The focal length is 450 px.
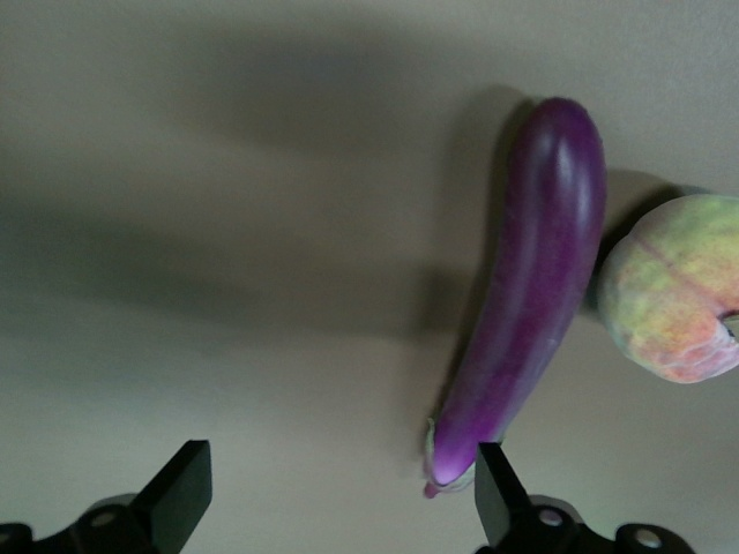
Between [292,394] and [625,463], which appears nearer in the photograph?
[292,394]

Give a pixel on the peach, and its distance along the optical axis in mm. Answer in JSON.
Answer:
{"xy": [674, 287], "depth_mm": 172}

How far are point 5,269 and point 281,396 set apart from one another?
0.449 ft

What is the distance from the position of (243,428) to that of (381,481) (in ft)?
0.356

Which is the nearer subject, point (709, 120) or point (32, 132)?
point (32, 132)

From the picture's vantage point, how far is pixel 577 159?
160mm

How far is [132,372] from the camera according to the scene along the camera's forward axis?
22.1 cm

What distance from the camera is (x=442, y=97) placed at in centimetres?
16.9

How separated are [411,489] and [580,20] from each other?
29.2cm

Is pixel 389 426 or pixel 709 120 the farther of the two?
pixel 389 426

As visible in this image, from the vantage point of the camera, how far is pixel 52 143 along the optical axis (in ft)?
0.519

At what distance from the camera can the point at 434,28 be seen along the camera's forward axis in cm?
15.6

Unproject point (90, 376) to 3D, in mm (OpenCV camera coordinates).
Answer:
(-139, 47, 219)

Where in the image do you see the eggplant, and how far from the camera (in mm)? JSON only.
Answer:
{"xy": [531, 287], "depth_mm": 189}

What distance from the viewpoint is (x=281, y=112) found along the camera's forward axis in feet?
0.538

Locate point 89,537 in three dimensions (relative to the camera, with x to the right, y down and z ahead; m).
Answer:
(-0.062, 0.056, 0.097)

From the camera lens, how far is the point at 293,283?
0.205 meters

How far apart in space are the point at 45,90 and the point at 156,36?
42 mm

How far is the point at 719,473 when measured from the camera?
373 millimetres
